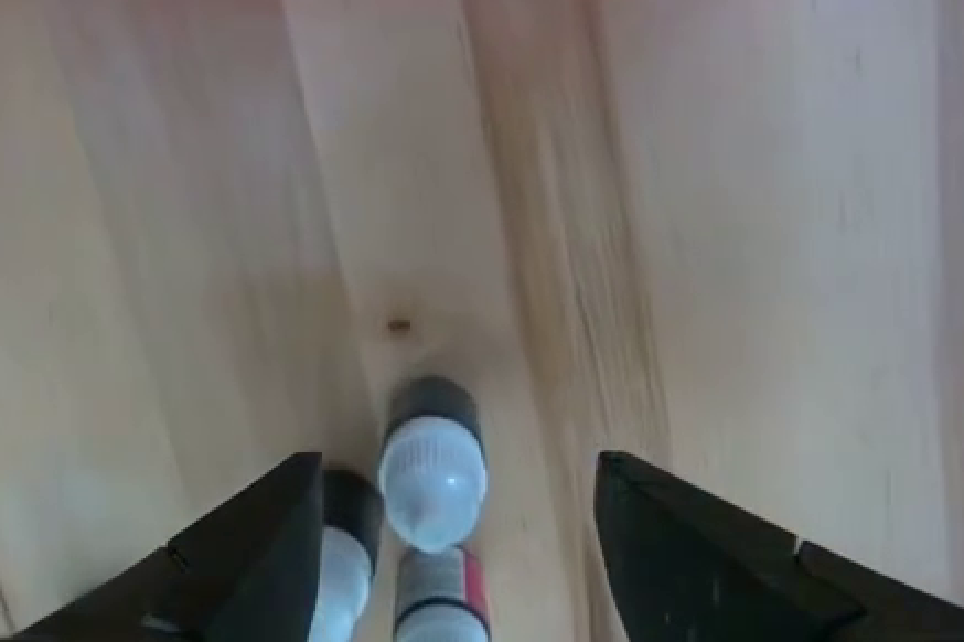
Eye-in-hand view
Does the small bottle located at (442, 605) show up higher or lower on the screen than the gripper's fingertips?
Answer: lower
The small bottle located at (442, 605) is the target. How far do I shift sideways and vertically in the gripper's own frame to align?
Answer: left by 0.004 m, down by 0.031 m
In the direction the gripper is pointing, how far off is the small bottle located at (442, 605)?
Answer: about 0.013 m
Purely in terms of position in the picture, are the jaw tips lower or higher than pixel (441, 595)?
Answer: higher
